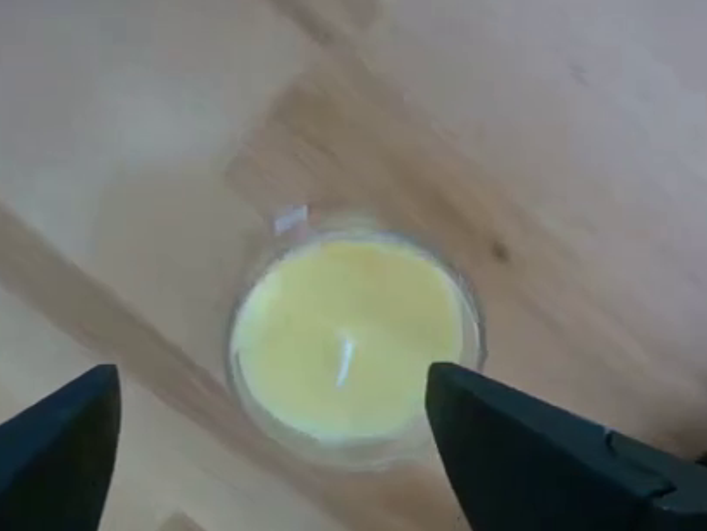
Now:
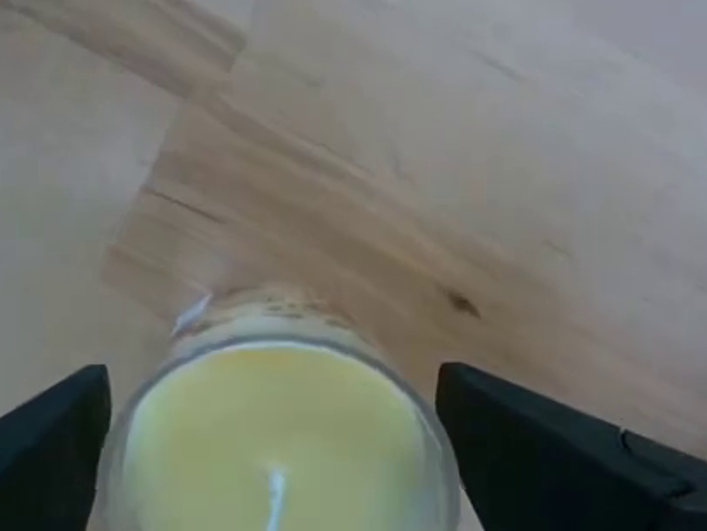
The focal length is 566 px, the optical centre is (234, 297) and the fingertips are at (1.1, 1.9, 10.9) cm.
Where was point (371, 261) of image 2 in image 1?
[437, 205]
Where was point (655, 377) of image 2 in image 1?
[634, 340]
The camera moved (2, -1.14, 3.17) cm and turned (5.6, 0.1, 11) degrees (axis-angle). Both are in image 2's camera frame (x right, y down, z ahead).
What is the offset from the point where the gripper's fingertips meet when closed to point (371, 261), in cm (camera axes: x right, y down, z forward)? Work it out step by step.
Same point in image 1: (437, 205)
Lens distortion: small
Without the rotation = (437, 205) rotated by (-5.6, -0.1, -11) degrees = (417, 225)
Shift in x = 417 - 371 = 46 px
Pixels from centre = 417 - 234 = 183 px
Depth = (focal length * move right - pixels from centre * move ahead) / shift = (566 * 2 - 183 * 3.17) / 46 = (1132 - 580.11) / 46 = 551.89 / 46 = 12.0 cm
Right of the camera = (x - centre x) * depth / focal length = (371 - 234) * 12.0 / 566 = 2.9 cm
Down from the camera = (y - centre y) * depth / focal length = (261 - 297) * 12.0 / 566 = -0.8 cm
From the fingertips = (right, down, depth) - fingertips = (2.9, -0.8, 12.0) - (1.1, 1.9, 10.9) = (1.8, -2.7, 1.1) cm
Would closing now pinch that exact spot? no
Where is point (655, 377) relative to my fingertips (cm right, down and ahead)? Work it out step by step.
Same point in image 1: (634, 340)
Lens distortion: small
Without the rotation = (634, 340) rotated by (-5.6, -0.1, -11) degrees = (641, 318)
Shift in y = 318 - 377 = -59 px
Pixels from centre = 318 - 297 = 21 px
Depth = (focal length * move down - pixels from centre * move ahead) / shift = (566 * (-1.14) - 21 * 3.17) / (-59) = (-645.24 - 66.57) / (-59) = -711.81 / (-59) = 12.1 cm
Right of the camera ~ 9.2 cm
Down from the camera ~ 1.7 cm
From the fingertips = (right, down, depth) - fingertips = (9.2, 1.7, 12.1) - (1.1, 1.9, 10.9) = (8.1, -0.2, 1.2) cm
Would closing now pinch that exact spot? no
